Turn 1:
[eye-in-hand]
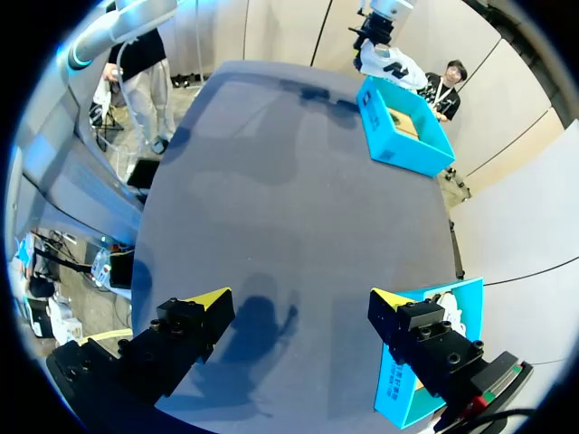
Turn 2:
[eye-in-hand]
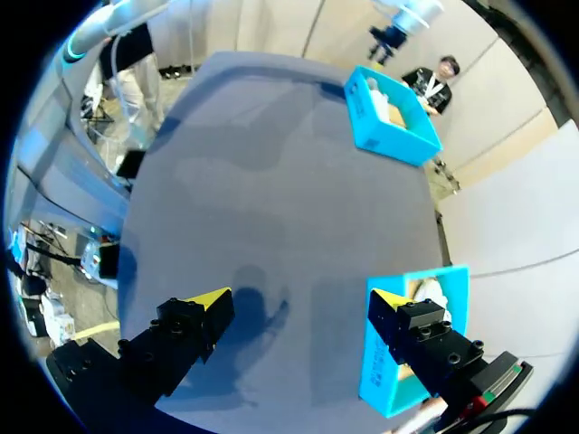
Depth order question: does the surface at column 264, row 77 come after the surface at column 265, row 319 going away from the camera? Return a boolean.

True

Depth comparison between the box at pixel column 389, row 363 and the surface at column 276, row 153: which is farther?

surface at column 276, row 153

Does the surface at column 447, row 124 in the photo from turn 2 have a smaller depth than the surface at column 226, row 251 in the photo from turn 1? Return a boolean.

False

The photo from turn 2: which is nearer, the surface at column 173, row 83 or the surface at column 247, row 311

surface at column 247, row 311

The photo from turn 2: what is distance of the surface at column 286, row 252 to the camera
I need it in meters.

0.423

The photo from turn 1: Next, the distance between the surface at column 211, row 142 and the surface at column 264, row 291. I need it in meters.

0.433

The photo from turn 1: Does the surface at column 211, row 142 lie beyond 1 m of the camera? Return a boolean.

False

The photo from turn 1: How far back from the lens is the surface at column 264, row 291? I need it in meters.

0.384

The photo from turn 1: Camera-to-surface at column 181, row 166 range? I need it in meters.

0.435

